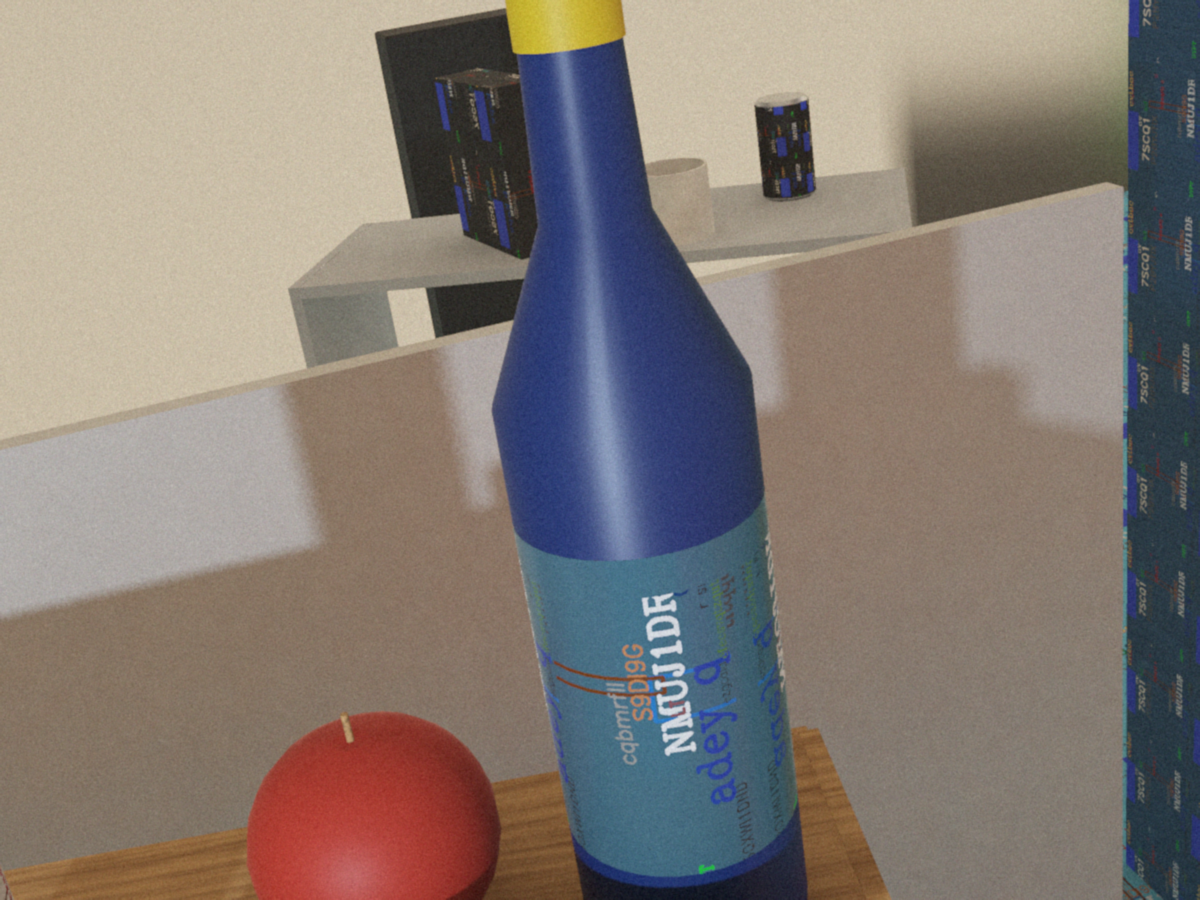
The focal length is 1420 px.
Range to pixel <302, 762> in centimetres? 45.7 cm.
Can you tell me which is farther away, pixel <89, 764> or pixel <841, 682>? Pixel <841, 682>.
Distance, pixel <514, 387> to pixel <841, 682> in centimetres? 78.2 cm.
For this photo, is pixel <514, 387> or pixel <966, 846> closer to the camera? Pixel <514, 387>.
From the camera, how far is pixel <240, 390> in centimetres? 90.4 cm.
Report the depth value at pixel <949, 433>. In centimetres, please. 106.8 cm.
